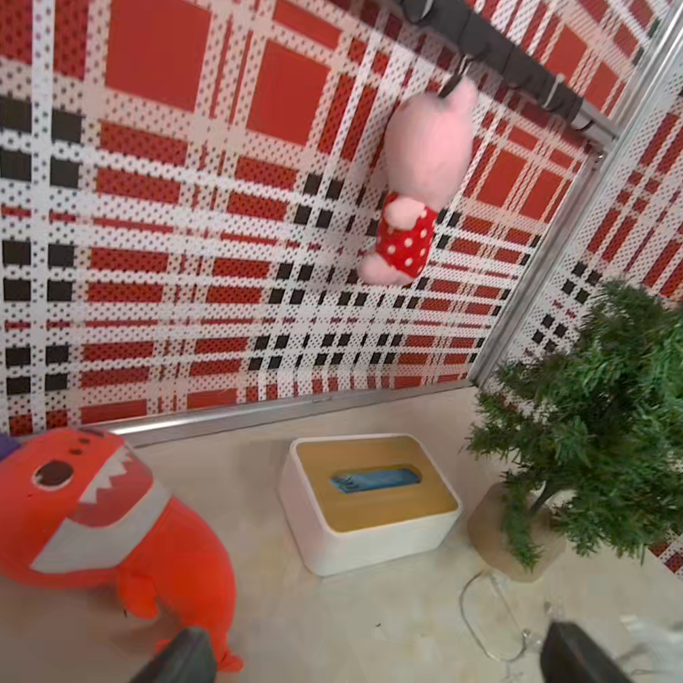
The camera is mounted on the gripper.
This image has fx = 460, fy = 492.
object width the white box at pixel (349,543) = 18.6 centimetres
the tree at pixel (607,419)/the orange shark plush at pixel (77,518) farther from lens = the tree
measured depth of the white box at pixel (349,543) = 43.3 centimetres
